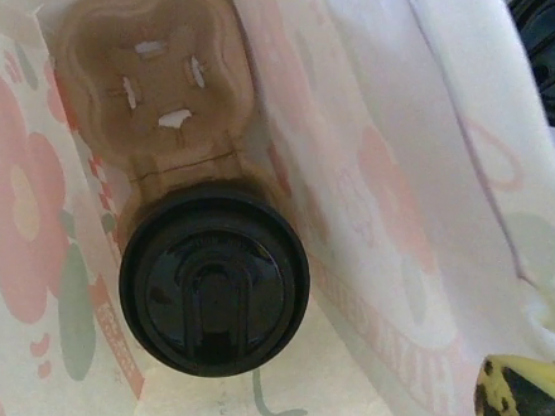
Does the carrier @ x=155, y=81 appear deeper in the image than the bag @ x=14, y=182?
yes
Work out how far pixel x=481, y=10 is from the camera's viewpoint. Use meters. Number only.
0.077
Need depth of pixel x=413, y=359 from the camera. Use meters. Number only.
0.178
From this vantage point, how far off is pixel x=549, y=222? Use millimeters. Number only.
87
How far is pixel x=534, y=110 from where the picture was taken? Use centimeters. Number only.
8.0
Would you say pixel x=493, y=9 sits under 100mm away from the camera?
yes
